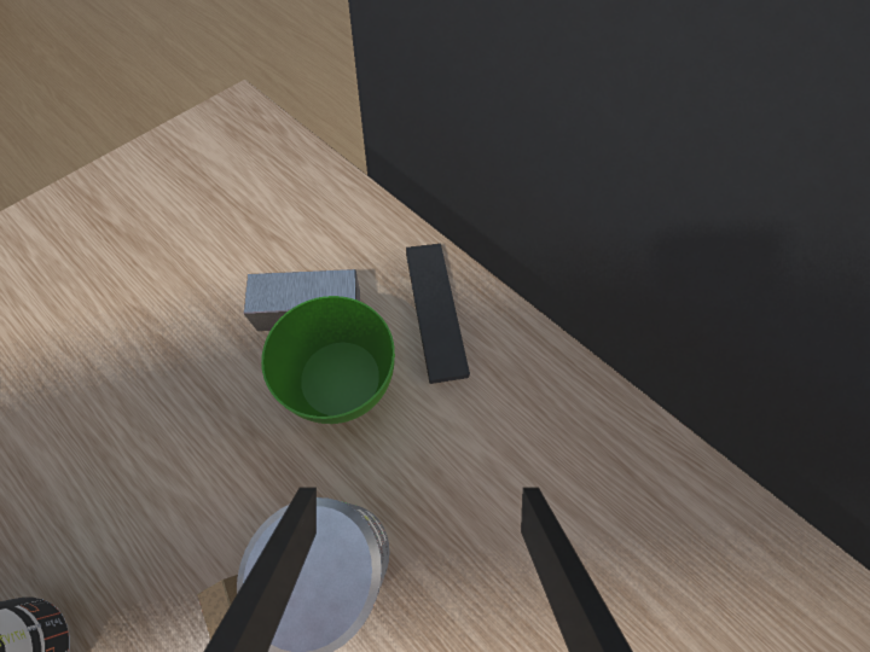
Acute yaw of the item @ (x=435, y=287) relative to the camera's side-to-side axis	80°
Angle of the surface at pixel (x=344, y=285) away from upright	90°
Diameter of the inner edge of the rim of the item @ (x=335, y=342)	3.5 in
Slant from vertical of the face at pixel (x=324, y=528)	90°
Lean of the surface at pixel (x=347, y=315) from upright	9°
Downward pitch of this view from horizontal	65°
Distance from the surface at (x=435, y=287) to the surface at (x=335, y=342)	4.0 in
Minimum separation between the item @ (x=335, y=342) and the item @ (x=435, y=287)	1.4 in
